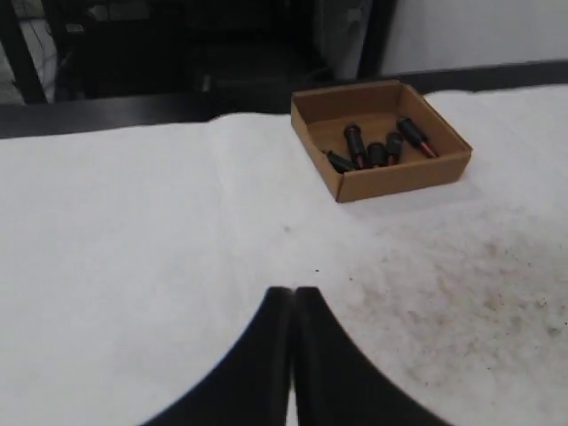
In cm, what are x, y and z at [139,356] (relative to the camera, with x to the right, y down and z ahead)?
(-10.4, 11.7, 31.7)

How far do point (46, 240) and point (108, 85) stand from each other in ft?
4.74

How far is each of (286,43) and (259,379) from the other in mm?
2126

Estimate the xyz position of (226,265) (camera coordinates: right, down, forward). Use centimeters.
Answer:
(-5.1, 6.3, 38.3)

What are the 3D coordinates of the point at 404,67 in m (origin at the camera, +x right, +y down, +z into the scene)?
(0.387, -0.408, 1.426)

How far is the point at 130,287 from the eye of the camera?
1.177ft

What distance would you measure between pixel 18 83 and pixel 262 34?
1.18m

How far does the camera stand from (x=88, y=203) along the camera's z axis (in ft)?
1.40

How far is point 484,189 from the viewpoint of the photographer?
49.1 centimetres

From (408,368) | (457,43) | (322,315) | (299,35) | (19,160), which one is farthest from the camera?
(299,35)

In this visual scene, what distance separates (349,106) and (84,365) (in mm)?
410

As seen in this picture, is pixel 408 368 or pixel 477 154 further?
pixel 477 154

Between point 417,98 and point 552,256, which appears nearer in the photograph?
point 552,256

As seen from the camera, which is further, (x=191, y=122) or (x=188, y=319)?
(x=191, y=122)

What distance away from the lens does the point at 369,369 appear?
77mm

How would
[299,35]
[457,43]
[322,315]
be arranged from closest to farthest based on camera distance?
1. [322,315]
2. [457,43]
3. [299,35]

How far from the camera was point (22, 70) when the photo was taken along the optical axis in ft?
3.98

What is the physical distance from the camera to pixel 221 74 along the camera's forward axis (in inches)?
71.00

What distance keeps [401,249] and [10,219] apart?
14.23 inches

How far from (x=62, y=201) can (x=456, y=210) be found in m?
0.40

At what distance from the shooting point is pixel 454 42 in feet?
3.86

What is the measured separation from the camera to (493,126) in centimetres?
58.7

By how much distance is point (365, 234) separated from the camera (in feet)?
1.39
